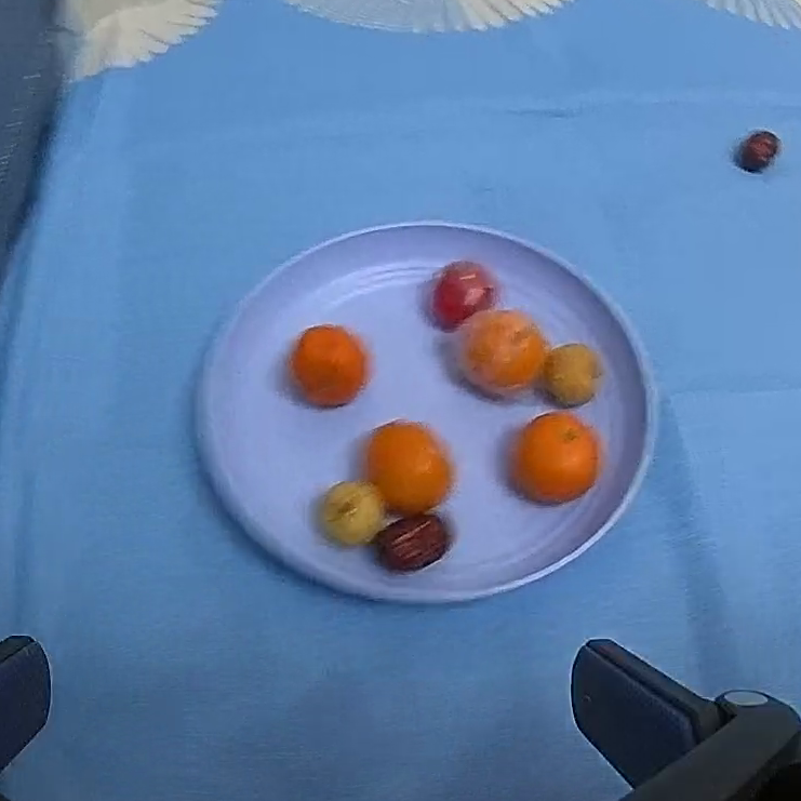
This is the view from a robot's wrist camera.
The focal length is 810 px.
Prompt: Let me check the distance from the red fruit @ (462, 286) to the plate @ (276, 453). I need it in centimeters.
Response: Roughly 11.8 centimeters.

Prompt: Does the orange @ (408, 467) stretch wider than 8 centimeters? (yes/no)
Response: No.

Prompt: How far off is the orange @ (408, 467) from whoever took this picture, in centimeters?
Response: 31.9 centimeters from the camera.

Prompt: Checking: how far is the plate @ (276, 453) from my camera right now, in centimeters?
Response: 35.5 centimeters from the camera.

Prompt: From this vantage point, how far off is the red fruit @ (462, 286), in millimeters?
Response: Close to 370 millimeters.

